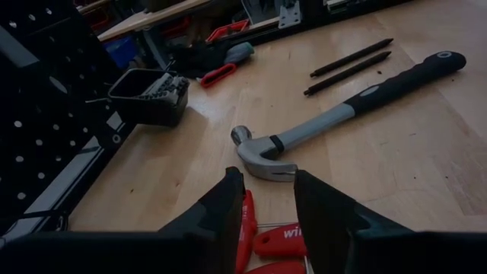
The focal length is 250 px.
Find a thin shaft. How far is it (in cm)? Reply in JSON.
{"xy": [381, 56], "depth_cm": 36.4}
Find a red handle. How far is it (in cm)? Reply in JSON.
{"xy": [278, 243], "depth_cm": 19.9}
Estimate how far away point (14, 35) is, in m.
0.329
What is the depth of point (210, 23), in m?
2.295
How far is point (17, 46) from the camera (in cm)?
26.9
